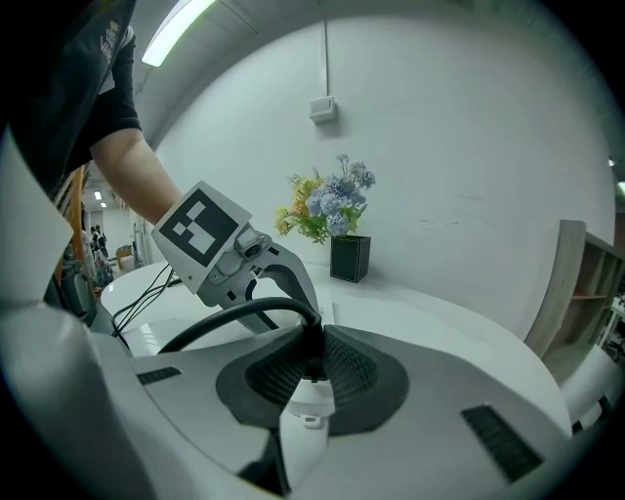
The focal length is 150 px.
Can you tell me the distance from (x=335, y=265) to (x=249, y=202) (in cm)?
54.5

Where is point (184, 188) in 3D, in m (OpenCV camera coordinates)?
(-1.157, -0.546, 1.016)

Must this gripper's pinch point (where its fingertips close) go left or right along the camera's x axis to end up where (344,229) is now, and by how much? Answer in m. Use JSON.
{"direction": "right", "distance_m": 0.067}

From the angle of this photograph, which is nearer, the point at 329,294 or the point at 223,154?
the point at 329,294

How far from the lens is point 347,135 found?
1.460 ft

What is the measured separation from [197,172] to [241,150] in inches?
21.58

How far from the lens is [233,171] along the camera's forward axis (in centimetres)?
70.8

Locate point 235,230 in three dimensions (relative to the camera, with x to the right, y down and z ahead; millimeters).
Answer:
(-81, -20, 144)

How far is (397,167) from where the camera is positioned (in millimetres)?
404

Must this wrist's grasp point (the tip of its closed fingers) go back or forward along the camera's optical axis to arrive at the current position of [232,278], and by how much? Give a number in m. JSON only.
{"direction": "forward", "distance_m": 0.047}

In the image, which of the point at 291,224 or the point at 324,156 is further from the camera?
the point at 324,156

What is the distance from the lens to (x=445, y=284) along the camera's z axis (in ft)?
1.299

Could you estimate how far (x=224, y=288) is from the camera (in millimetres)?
148

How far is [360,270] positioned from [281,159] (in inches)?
21.58

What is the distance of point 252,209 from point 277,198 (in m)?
0.165

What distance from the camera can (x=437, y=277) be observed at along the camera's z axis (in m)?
0.405

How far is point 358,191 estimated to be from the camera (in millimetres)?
278

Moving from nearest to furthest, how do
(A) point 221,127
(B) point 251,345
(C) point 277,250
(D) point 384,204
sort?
(B) point 251,345 → (C) point 277,250 → (D) point 384,204 → (A) point 221,127

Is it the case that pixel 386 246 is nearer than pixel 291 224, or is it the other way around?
pixel 291 224

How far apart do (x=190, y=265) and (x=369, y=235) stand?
47.8cm

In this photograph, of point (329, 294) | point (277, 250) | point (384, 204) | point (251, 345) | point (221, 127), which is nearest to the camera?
point (251, 345)

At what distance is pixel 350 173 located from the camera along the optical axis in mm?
283

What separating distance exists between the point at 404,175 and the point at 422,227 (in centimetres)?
17.5

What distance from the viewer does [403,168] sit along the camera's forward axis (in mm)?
397

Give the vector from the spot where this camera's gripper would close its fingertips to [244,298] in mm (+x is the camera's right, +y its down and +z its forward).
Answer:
(-74, 4, 54)

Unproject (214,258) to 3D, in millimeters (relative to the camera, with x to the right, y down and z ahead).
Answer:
(-98, 8, 130)

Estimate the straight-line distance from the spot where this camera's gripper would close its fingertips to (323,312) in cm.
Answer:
14.9
